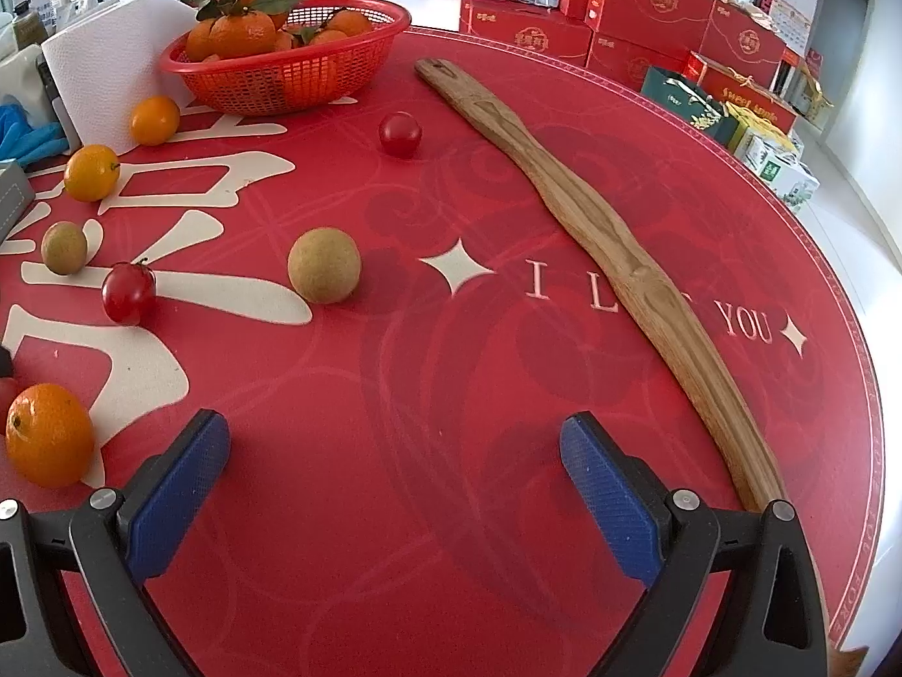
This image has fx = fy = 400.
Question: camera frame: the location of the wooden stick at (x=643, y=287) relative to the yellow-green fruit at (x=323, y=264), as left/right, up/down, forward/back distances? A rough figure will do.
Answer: 12 centimetres to the right, 1 centimetre down, 1 centimetre forward

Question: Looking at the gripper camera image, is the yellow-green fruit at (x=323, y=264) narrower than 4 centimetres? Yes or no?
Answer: yes

